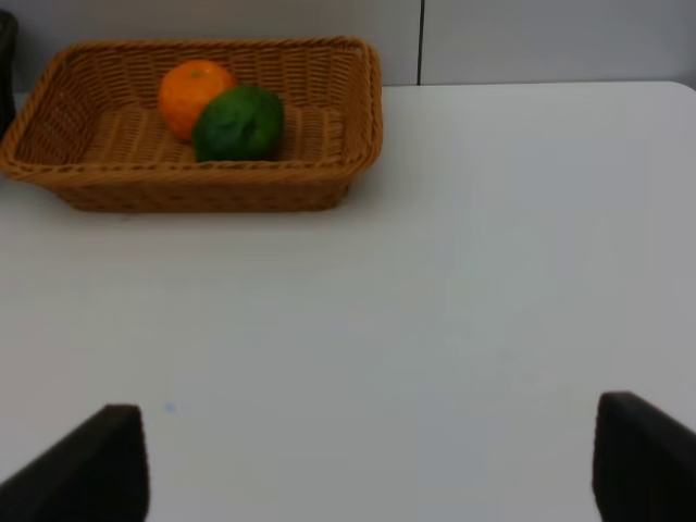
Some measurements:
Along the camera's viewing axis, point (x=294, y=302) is 0.486 meters out.
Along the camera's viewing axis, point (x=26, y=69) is 0.673 meters out.
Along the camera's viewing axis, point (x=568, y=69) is 0.664 meters out.
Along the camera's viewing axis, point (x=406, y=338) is 0.461 meters out.
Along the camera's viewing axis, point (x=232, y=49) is 0.625 meters out.
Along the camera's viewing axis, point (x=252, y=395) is 0.433 meters out.
